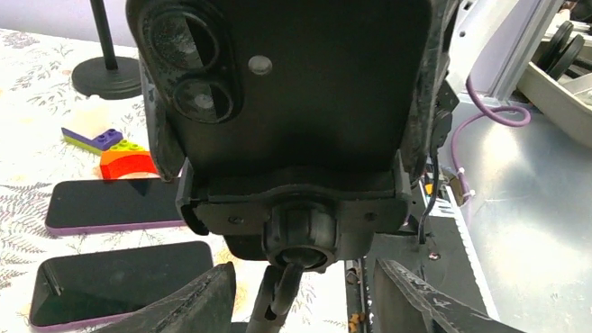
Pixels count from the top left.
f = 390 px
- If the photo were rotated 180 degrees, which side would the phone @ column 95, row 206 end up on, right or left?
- Right
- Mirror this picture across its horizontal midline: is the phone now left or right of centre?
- Left
